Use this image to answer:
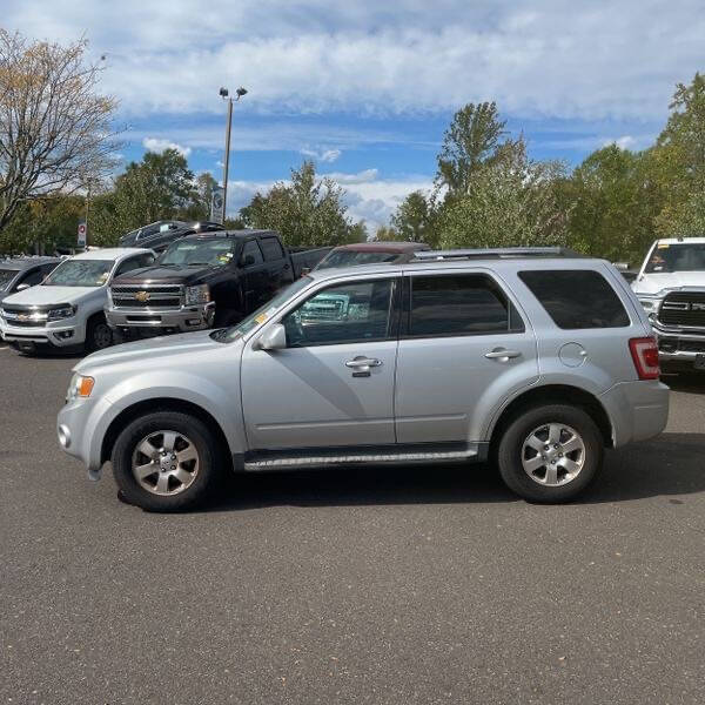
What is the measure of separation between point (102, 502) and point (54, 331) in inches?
315

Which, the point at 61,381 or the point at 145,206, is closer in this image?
the point at 61,381

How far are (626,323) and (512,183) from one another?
53.9 ft

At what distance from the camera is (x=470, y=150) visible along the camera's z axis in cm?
4897

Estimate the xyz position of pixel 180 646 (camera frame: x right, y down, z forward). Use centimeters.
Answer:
(-78, 133, 349)

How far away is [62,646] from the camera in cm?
348

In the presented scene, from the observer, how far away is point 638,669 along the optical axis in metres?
3.28

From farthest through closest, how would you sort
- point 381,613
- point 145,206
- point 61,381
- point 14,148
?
point 145,206 → point 14,148 → point 61,381 → point 381,613

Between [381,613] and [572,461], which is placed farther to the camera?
[572,461]

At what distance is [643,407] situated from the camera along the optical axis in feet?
17.9

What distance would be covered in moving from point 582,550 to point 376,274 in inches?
90.4

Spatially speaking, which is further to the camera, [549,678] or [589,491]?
[589,491]

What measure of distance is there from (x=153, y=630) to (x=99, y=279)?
11261mm

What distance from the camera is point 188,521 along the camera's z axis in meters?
5.14

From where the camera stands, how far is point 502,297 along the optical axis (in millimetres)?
5480

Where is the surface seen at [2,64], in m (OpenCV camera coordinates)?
(-9.18, -7.58, 20.33)

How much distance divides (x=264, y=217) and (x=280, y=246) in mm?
13047

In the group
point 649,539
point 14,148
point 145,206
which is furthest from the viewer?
point 145,206

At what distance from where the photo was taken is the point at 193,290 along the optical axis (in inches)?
489

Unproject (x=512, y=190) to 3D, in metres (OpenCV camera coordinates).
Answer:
(4.34, -4.37, 20.94)

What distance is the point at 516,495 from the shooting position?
18.3 feet

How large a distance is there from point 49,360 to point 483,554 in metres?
10.3

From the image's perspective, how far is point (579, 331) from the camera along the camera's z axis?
5418 mm
